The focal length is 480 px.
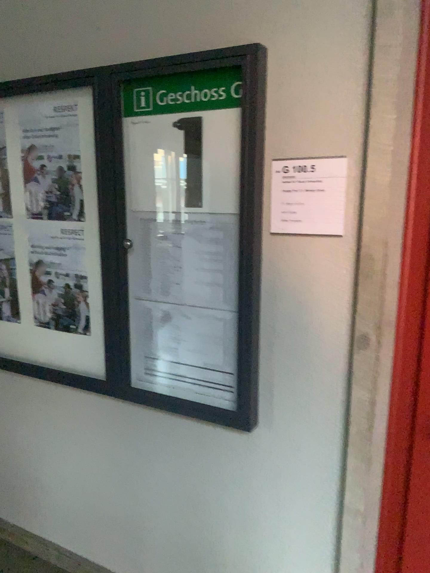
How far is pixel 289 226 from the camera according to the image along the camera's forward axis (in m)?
1.37

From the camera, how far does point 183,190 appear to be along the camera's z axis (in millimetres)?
1520

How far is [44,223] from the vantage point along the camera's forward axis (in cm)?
183

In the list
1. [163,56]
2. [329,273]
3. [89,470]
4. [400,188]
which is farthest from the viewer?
[89,470]

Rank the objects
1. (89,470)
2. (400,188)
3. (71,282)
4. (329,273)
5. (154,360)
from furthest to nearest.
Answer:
(89,470)
(71,282)
(154,360)
(329,273)
(400,188)

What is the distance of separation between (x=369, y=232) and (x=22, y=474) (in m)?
1.87

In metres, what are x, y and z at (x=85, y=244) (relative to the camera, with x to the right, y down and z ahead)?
(-0.47, -0.13, 1.76)

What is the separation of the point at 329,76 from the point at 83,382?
1.35 m

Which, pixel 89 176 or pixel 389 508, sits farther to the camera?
pixel 89 176

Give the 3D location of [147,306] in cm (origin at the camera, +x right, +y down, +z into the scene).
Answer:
(-23, 9, 165)

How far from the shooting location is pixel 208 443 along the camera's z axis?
1.64 metres

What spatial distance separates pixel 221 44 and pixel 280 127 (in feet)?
0.99

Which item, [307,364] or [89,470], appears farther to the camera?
[89,470]

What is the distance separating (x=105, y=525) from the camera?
1954 millimetres

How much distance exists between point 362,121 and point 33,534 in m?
2.20

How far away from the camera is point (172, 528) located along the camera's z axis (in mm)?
1782

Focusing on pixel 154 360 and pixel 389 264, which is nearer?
pixel 389 264

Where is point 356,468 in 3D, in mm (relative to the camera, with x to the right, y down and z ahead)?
(404, 535, 1359)

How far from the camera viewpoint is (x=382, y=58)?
1.17 meters

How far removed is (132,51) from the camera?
1528 mm

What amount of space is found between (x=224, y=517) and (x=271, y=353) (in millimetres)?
644

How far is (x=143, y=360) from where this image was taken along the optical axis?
5.56 feet

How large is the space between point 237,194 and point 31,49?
39.0 inches
